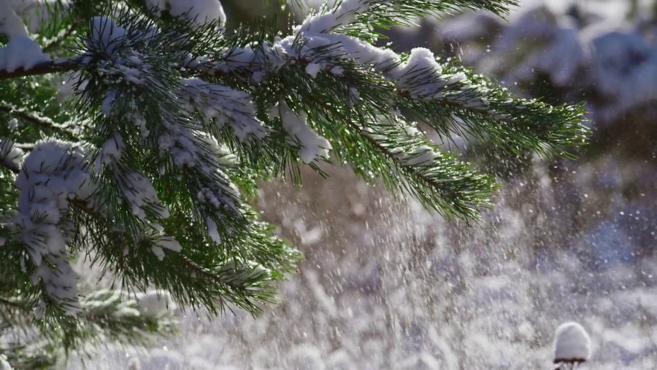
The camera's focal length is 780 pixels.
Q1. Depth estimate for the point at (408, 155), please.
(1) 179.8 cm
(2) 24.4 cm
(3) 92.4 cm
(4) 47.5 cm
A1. (3) 92.4 cm

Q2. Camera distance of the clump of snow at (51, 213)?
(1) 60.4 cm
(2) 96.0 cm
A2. (2) 96.0 cm

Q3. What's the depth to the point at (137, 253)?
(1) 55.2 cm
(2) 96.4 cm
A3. (2) 96.4 cm

